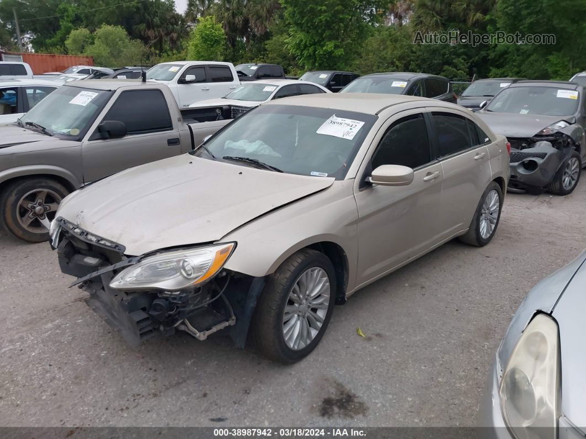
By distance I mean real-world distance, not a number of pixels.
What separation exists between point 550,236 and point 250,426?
479 cm

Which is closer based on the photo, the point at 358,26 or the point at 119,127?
the point at 119,127

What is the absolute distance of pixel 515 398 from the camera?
75.6 inches

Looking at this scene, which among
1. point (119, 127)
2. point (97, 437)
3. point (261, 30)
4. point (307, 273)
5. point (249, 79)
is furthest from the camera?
point (261, 30)

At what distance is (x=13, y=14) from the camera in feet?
174

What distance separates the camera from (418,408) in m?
2.99

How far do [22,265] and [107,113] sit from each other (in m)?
2.04

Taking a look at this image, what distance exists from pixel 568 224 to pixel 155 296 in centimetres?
581

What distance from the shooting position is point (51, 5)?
53.2 meters

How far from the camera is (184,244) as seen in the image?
2.88 meters

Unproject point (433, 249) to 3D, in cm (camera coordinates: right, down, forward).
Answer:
(143, 31, 504)

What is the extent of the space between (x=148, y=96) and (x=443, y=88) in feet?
28.8

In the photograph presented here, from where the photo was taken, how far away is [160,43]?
45.8m

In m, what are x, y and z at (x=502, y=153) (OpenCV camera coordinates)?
(2.34, -0.73, 5.52)

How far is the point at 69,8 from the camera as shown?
1970 inches

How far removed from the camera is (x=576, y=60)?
18469 mm

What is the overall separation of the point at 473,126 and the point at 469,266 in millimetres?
1460

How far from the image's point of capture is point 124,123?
6043 millimetres

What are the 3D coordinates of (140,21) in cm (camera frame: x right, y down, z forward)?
(-1435, -1858, 4656)

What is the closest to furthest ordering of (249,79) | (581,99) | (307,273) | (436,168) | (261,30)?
1. (307,273)
2. (436,168)
3. (581,99)
4. (249,79)
5. (261,30)

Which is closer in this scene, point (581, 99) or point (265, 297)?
point (265, 297)

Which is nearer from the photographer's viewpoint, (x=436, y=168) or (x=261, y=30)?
(x=436, y=168)

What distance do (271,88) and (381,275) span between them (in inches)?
338
